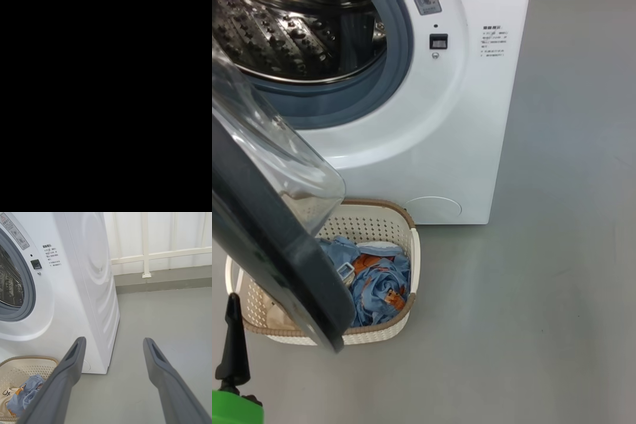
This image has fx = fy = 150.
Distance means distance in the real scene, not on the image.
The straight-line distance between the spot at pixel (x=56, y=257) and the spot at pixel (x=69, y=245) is 4.1 cm.
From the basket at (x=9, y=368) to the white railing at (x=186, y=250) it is 122.2 cm.
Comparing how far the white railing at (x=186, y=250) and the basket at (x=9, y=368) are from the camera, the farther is the white railing.
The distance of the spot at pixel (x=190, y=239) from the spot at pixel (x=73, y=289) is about 102.3 cm.
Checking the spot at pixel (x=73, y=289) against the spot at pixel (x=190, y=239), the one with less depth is the spot at pixel (x=73, y=289).
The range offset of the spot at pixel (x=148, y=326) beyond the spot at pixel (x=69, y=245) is 44.3 cm.
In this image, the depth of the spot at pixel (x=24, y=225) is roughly 29.1 cm.
